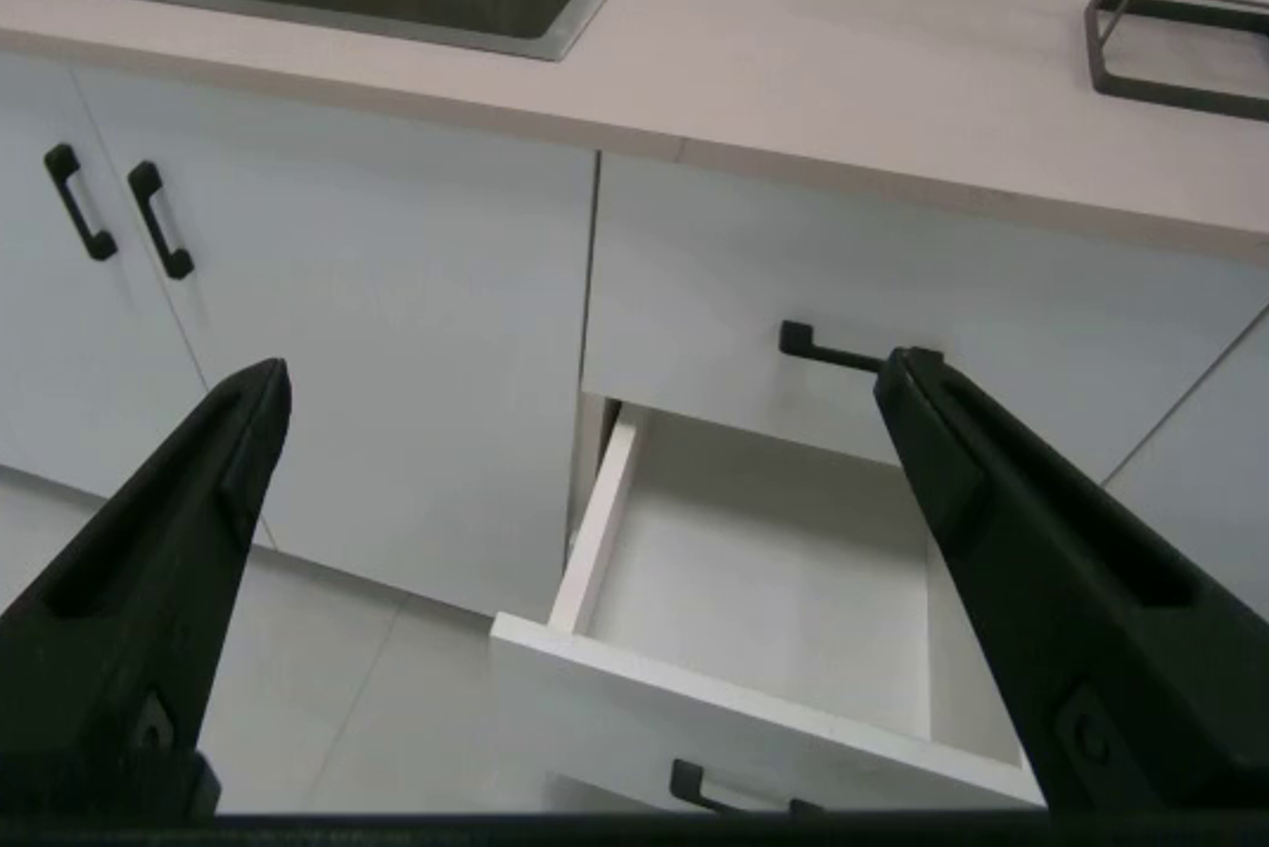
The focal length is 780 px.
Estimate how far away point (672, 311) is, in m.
0.548
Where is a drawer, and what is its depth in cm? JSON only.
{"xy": [1087, 323], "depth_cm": 46.3}
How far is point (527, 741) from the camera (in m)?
0.596
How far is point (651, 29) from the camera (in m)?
0.548
